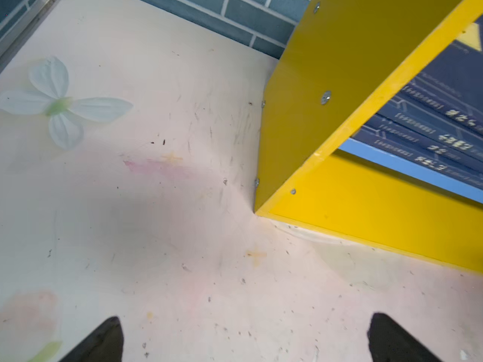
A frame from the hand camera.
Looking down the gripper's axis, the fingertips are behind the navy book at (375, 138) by 101 millimeters.
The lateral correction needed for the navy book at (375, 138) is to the right.
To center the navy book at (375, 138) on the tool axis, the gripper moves 88 millimeters right and 32 millimeters up.
